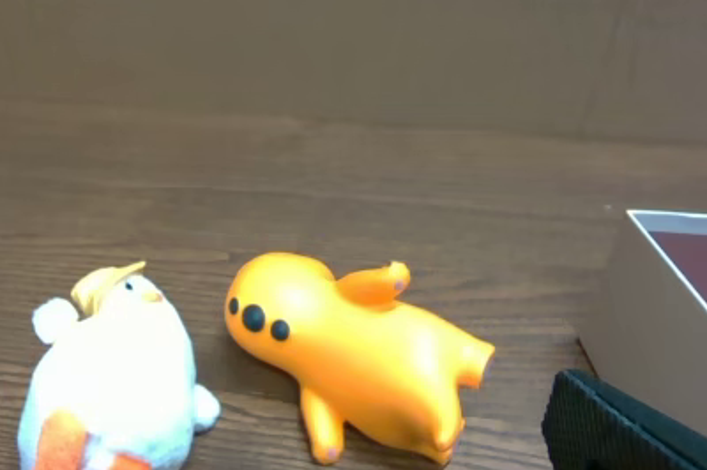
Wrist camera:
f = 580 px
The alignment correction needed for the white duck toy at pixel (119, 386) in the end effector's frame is 6.1 centimeters left and 10.2 centimeters down.
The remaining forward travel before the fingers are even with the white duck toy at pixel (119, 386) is 10.1 centimeters.
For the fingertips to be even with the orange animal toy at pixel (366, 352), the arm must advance 13.2 centimeters.
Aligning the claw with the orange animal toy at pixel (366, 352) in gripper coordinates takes 4.4 centimeters right and 11.3 centimeters down.
